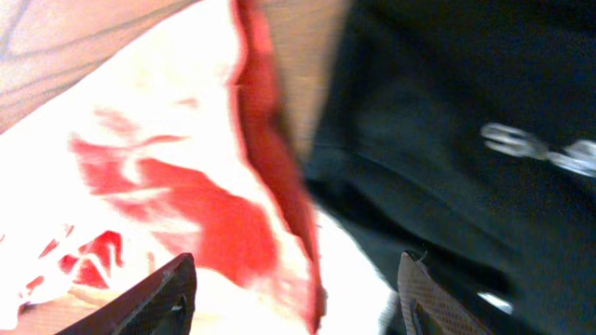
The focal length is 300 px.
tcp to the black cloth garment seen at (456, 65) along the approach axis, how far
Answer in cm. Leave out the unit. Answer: 5.8
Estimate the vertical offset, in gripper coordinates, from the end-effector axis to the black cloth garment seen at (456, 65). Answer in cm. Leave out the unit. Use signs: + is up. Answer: 5.7
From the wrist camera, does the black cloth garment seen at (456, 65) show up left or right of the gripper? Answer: right
